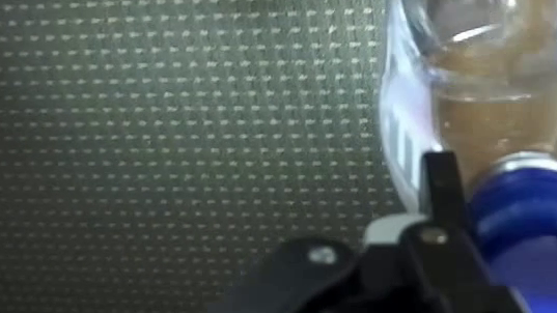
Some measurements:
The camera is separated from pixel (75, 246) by 140.4 cm.
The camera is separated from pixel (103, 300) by 145.8 cm.
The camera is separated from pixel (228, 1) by 108.3 cm.
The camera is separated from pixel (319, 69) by 109.8 cm.
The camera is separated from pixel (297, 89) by 112.5 cm.
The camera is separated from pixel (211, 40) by 112.4 cm.
